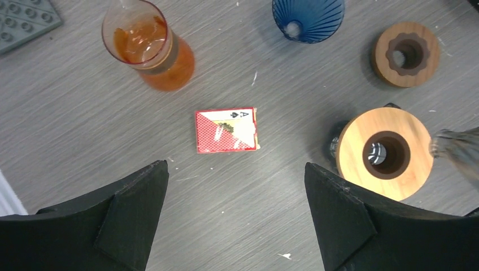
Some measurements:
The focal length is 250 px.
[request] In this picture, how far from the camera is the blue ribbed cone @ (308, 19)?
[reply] 0.368m.
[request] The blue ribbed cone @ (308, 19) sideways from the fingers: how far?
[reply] Right by 0.108m.
